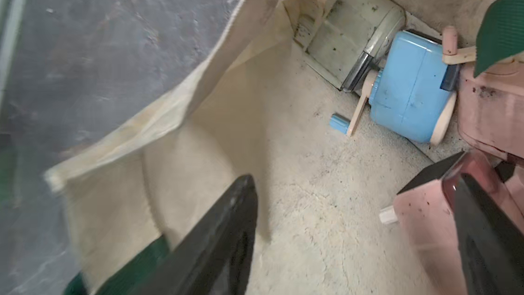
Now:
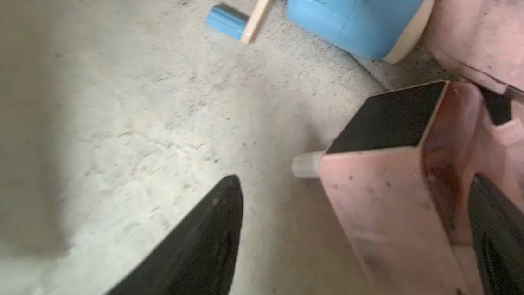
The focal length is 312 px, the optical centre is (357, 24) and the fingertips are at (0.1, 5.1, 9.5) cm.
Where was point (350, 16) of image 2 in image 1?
[404, 114]
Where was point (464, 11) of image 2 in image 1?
[471, 107]
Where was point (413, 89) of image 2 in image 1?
[447, 157]
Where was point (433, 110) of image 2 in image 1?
[454, 163]
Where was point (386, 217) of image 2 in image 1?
[431, 228]
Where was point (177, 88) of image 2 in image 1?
[315, 161]
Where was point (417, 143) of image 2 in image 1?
[440, 177]
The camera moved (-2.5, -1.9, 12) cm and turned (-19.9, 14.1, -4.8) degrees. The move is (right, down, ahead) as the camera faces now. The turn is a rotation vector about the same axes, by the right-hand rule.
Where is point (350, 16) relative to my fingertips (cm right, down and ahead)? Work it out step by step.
In image 1: (404, 114)
Lens distortion: small
With the camera's turn undone = (404, 114) rotated by (19.9, -14.1, 4.8) degrees = (323, 3)
Shift in x = 323 - 350 = -27 px
Pixels from centre = 323 - 357 = -34 px
Depth = (focal length · move right - pixels from centre · move ahead) / shift = (312 · (-2.5) - (-34) · 12) / (-27) = (-780 - (-408)) / (-27) = -372 / (-27) = 13.8 cm
Right of the camera = (x - centre x) · depth / focal length = (350 - 357) · 13.8 / 312 = -0.3 cm
Down from the camera = (y - centre y) · depth / focal length = (16 - 24) · 13.8 / 312 = -0.4 cm
From the fingertips = (right, down, depth) - fingertips = (-0.3, -0.4, 13.8) - (0.1, 5.1, 9.5) = (-0.4, -5.5, 4.3) cm
Is that point where the fingertips would close? no
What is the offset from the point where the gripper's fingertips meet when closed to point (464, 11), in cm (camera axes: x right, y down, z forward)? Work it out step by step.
In image 1: (471, 107)
Lens distortion: small
With the camera's turn undone = (471, 107) rotated by (19.9, -14.1, 4.8) degrees = (385, 0)
Shift in x = 385 - 464 = -79 px
Pixels from centre = 385 - 357 = 28 px
Depth = (focal length · move right - pixels from centre · move ahead) / shift = (312 · (-2.5) - 28 · 12) / (-79) = (-780 - 336) / (-79) = -1116 / (-79) = 14.1 cm
Right of the camera = (x - centre x) · depth / focal length = (464 - 357) · 14.1 / 312 = 4.8 cm
Down from the camera = (y - centre y) · depth / focal length = (11 - 24) · 14.1 / 312 = -0.6 cm
From the fingertips = (right, down, depth) - fingertips = (4.8, -0.6, 14.1) - (0.1, 5.1, 9.5) = (4.7, -5.7, 4.6) cm
Is that point where the fingertips would close? no
